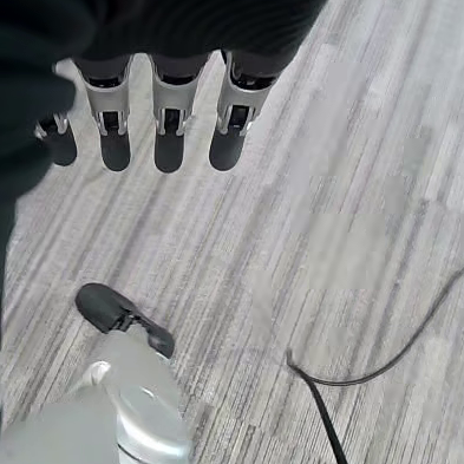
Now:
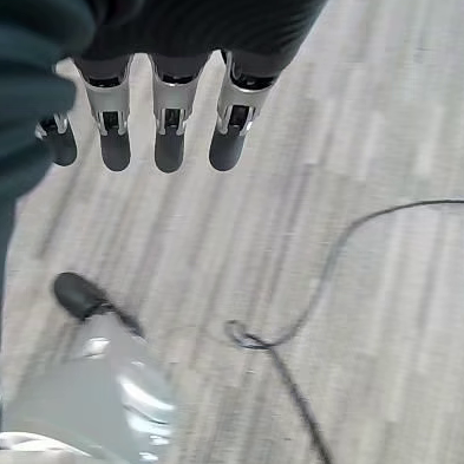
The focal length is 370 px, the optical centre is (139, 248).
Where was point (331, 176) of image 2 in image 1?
[451, 215]
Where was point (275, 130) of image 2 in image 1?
[383, 159]
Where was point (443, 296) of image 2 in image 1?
out of view
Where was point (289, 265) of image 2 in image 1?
[399, 315]
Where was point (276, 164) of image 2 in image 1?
[384, 198]
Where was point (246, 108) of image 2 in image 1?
on the gripper
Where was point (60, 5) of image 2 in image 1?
on the gripper
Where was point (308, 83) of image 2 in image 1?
[424, 107]
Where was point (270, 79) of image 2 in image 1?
on the gripper
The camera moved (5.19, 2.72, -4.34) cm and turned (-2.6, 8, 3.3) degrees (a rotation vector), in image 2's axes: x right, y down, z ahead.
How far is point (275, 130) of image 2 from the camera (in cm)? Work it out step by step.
Match in image 1: (383, 159)
Lens distortion: small
With the camera's turn undone = (383, 159) rotated by (2.6, -8, -3.3) degrees = (312, 137)
Shift in x = 312 - 275 = 37 px
Pixels from centre = 312 - 139 = 173 px
Depth = (focal length × move right - pixels from centre × move ahead) / shift = (370 × 5.19 - 173 × (-4.34)) / 37 = (1920.3 - (-750.82)) / 37 = 2671.12 / 37 = 72.2 cm
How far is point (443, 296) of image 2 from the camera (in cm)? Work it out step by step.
Match in image 1: out of view, so can't triangulate
Depth by eye ≈ 68.0 cm
